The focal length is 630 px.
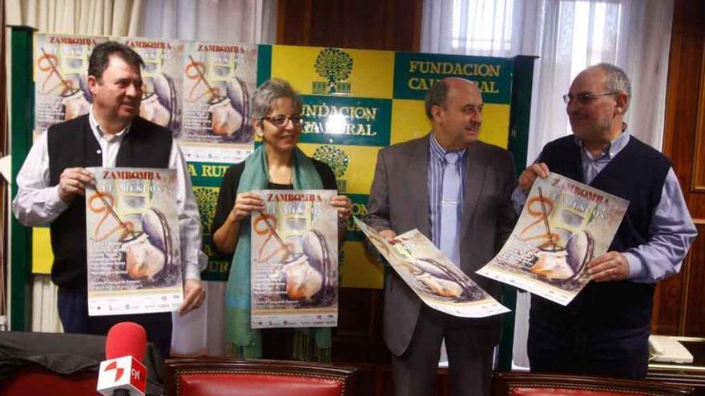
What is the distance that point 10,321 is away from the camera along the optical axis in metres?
2.73

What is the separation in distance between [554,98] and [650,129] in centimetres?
56

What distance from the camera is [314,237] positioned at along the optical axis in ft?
7.36

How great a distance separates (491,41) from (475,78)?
87cm

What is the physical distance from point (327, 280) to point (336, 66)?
36.8 inches

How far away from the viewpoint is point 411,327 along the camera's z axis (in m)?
2.03

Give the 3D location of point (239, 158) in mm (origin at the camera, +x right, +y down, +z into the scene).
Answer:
(-475, -169, 2656)

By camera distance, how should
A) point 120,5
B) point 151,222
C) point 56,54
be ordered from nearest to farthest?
point 151,222, point 56,54, point 120,5

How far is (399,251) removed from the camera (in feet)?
6.52

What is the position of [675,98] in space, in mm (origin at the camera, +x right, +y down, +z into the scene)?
(1777, -551, 3459)

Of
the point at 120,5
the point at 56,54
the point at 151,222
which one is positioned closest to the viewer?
the point at 151,222

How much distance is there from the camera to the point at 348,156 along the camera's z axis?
8.88 feet

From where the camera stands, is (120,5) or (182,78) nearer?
(182,78)

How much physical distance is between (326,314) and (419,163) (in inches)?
26.7

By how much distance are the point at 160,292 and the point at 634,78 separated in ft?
9.08

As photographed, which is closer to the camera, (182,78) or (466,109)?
(466,109)

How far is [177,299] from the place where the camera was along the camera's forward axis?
2045 mm

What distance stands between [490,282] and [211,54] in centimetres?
146

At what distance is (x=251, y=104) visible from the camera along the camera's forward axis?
263cm

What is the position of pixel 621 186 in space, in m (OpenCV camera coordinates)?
(0.84, -0.04, 1.98)

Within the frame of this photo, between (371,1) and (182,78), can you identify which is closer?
(182,78)

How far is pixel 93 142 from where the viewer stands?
206 centimetres

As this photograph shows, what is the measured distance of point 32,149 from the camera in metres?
2.08
